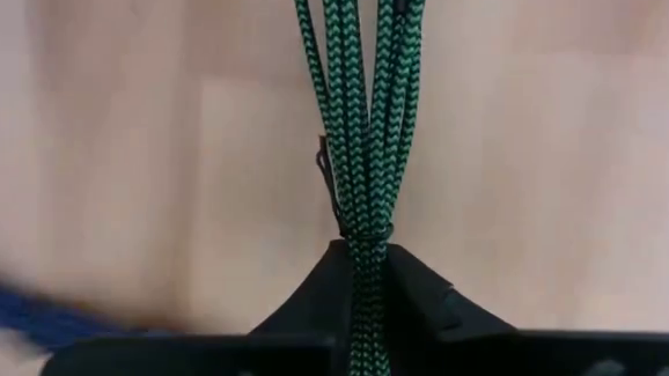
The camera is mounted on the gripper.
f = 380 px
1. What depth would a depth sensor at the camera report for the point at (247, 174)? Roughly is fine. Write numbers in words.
twelve centimetres
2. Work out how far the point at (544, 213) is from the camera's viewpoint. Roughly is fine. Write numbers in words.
twelve centimetres
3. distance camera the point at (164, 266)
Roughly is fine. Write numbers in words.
thirteen centimetres
